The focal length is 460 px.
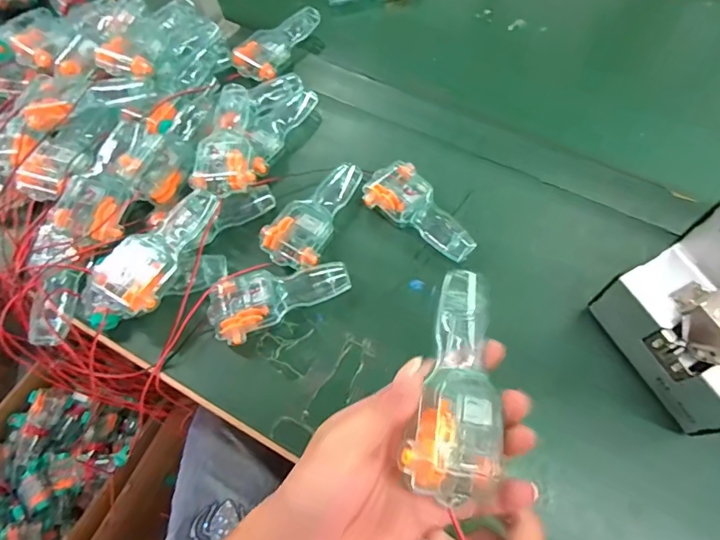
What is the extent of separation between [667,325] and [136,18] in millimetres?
593

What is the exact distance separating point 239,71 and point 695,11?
1053 mm

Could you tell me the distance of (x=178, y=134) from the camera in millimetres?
465

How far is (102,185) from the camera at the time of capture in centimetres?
43.7

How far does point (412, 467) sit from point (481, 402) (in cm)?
5.5

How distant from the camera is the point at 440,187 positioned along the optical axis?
501 mm

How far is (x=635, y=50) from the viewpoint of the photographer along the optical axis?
3.497 ft

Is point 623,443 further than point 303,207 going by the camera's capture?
No

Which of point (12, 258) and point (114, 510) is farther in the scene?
point (114, 510)

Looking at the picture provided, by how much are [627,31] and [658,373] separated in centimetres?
105.9

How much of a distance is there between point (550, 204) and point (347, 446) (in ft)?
1.075

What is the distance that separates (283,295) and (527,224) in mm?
249

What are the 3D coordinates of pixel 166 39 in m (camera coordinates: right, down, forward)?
(-0.208, -0.249, 0.502)

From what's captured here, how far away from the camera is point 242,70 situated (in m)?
0.544

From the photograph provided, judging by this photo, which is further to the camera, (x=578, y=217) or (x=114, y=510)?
(x=114, y=510)

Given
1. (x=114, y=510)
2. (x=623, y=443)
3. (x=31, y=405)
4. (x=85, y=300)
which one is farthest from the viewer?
(x=31, y=405)

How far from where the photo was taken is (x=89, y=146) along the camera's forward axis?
468mm

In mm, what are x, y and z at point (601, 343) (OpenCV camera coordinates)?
(213, 65, 397)

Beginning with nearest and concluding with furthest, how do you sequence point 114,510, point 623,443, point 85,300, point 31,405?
1. point 623,443
2. point 85,300
3. point 114,510
4. point 31,405

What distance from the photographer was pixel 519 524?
9.78 inches

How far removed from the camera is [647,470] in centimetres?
35.7

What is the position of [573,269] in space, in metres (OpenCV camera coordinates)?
(0.205, -0.001, 0.429)

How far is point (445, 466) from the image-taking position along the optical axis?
0.237m
